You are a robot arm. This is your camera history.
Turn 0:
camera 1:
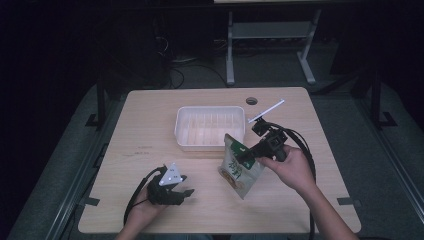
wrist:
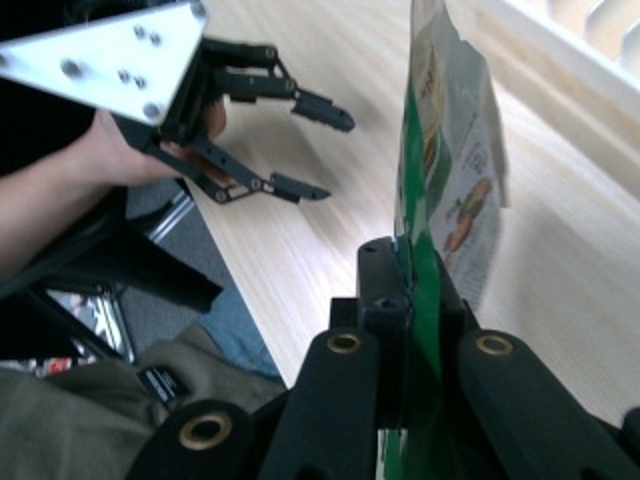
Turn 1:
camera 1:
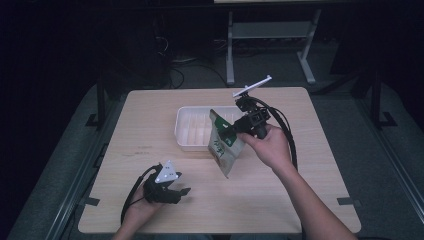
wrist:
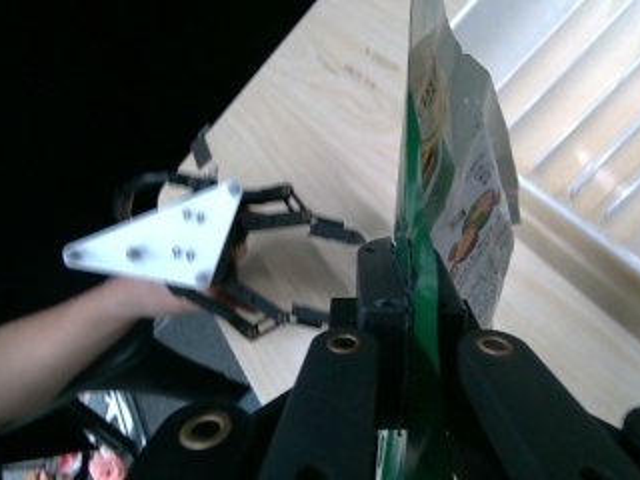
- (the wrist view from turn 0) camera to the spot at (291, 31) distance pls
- 15.0 inches.
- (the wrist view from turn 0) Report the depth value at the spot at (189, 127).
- 10.2 inches.
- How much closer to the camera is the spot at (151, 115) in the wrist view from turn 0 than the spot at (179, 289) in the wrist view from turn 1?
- 2.8 inches.
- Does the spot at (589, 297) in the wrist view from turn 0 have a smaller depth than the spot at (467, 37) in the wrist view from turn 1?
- Yes.
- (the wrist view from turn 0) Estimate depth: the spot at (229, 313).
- 18.5 inches.
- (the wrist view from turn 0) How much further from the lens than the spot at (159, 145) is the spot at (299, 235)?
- 2.2 inches.
